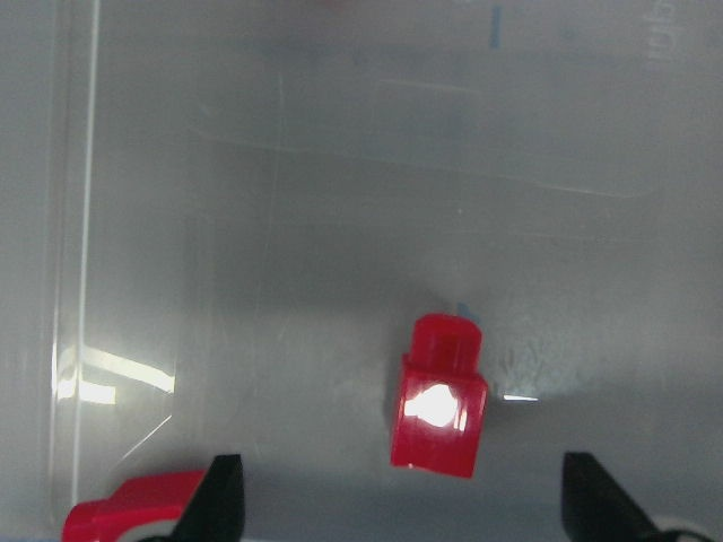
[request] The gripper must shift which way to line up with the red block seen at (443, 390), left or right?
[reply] right
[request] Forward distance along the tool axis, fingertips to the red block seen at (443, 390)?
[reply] 35 mm
